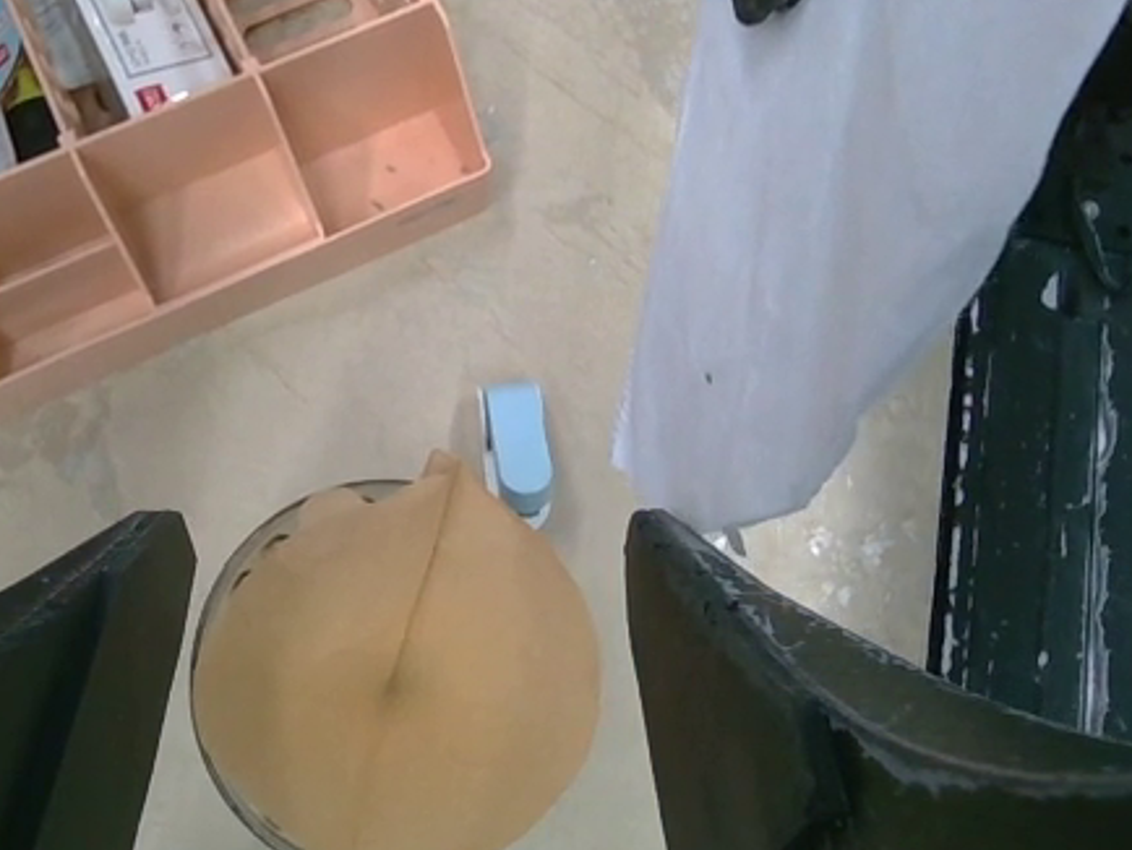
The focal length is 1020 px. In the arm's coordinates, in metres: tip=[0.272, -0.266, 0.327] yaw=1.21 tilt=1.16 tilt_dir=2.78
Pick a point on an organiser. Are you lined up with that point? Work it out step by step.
Organiser: at (3, 293)
Spot straight below the gripper: (426, 618)
Offset right in the image ~ -0.180 m
Offset up in the image ~ 0.143 m
Image right, in the arm's axes = (cos(yaw), sin(yaw)) = (cos(1.21), sin(1.21)) = (0.353, 0.936)
Image up, in the arm's axes = (-sin(yaw), cos(yaw)) = (-0.936, 0.353)
Move = offset right * image right + offset up * image up = -0.180 * (0.353, 0.936) + 0.143 * (-0.936, 0.353) = (-0.197, -0.118) m
Goal = tip + move = (0.272, -0.266) + (-0.197, -0.118) = (0.075, -0.384) m
Length of the move = sqrt((-0.197)**2 + (-0.118)**2) = 0.230 m
Lined up (within 0.02 m)? 0.230 >= 0.02, so no
